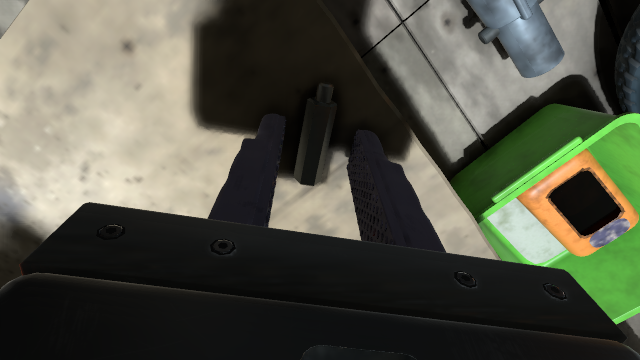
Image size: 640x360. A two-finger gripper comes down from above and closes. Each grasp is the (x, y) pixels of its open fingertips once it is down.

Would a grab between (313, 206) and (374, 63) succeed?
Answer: No

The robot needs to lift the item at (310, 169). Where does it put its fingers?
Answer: [[281, 125], [350, 138]]

